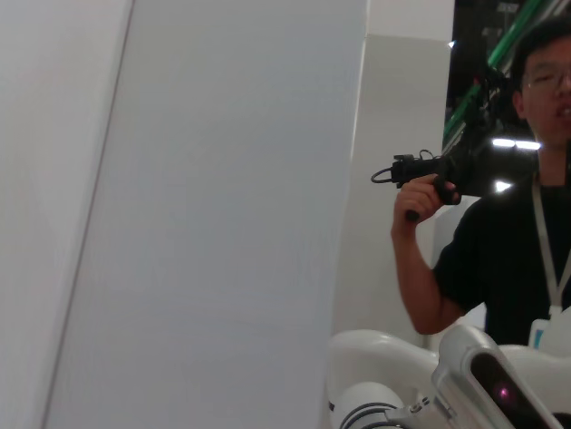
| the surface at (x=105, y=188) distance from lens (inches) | 31.6 |
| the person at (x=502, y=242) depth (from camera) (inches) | 38.7 |
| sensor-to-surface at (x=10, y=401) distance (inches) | 26.1 |
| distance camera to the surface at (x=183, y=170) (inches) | 31.7 |
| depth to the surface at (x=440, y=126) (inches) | 60.6 |
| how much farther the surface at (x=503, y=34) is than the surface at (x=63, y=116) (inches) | 91.9 |
